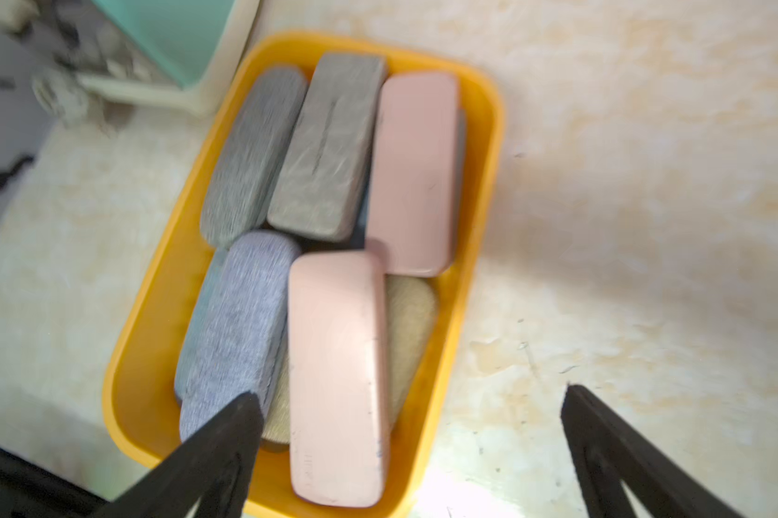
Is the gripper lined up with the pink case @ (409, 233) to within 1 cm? No
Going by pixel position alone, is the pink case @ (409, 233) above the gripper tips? Yes
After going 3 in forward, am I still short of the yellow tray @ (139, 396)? Yes
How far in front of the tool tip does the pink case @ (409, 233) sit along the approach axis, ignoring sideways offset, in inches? 6 in
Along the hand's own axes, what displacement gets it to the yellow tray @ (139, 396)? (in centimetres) 22 cm left / 13 cm down / 10 cm forward
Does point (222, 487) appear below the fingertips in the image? Yes
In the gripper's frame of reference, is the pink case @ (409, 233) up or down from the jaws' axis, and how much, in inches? 1 in down
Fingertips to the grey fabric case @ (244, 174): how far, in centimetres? 24 cm
